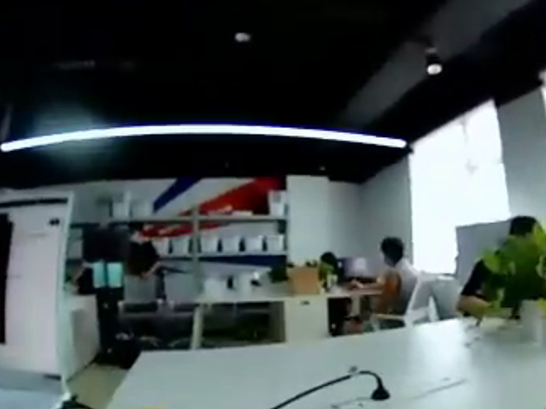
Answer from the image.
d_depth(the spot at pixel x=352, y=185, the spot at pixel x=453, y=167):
2.10m
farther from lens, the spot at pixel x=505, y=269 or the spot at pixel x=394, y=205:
The spot at pixel x=394, y=205
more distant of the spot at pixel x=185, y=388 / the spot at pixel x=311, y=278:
The spot at pixel x=311, y=278
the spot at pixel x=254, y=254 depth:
4.89m
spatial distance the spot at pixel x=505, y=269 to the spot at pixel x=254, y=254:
4.16m
